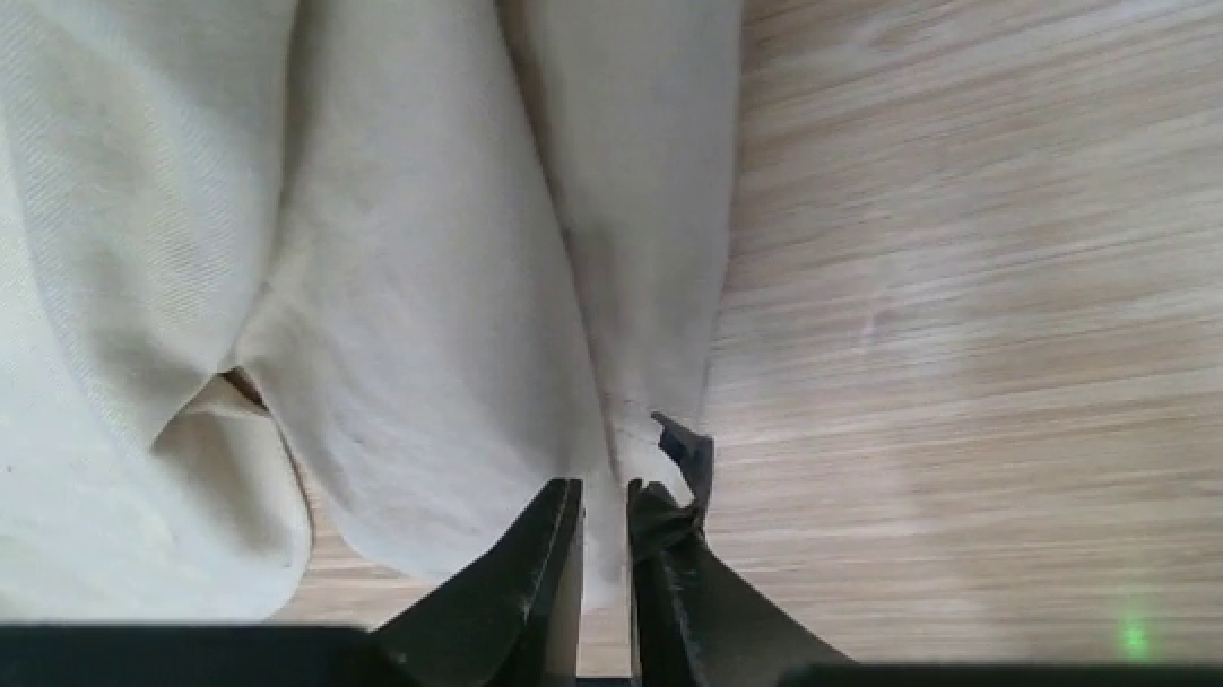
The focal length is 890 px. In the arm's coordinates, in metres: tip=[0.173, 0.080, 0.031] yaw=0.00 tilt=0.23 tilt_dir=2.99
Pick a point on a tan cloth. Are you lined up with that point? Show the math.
Tan cloth: pixel (412, 188)
Where the gripper would land: (630, 400)
Gap right in the image: about -0.034 m
Gap up in the image: about 0.043 m
Image right, in the arm's axes = (cos(yaw), sin(yaw)) = (cos(0.00), sin(0.00)) = (1.000, 0.000)
Image up, in the arm's axes = (-sin(yaw), cos(yaw)) = (0.000, 1.000)
Move = gap right * image right + gap up * image up = -0.034 * (1.000, 0.000) + 0.043 * (0.000, 1.000) = (-0.034, 0.043) m
Target = tip + move = (0.173, 0.080) + (-0.034, 0.043) = (0.139, 0.123) m
Distance to move = sqrt((-0.034)^2 + 0.043^2) = 0.055 m
Lined up (within 0.02 m)? 0.055 >= 0.02, so no
